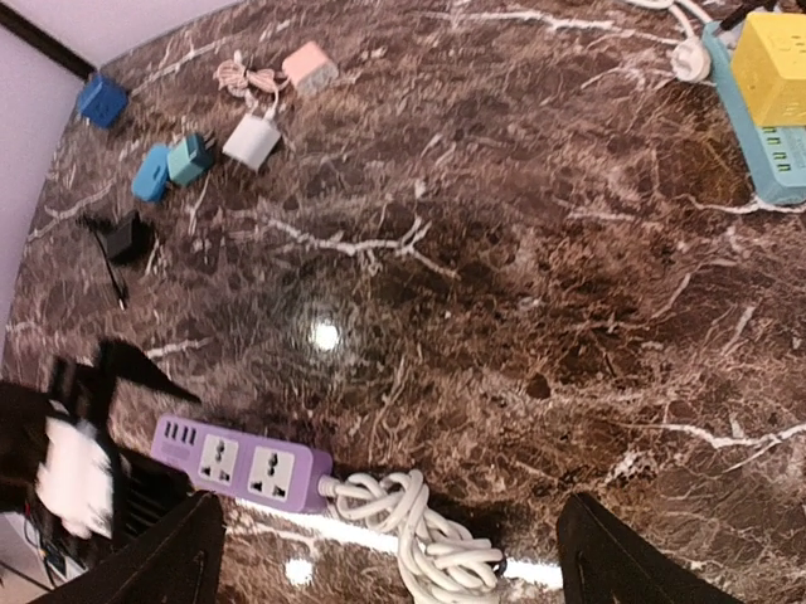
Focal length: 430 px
lateral/vertical alignment correction for the teal plug @ (192, 157) Answer: 0.203m to the left, then 0.053m up
Along the approach vector, what's the offset from the TCP to the teal plug @ (192, 157)? Answer: about 0.350m
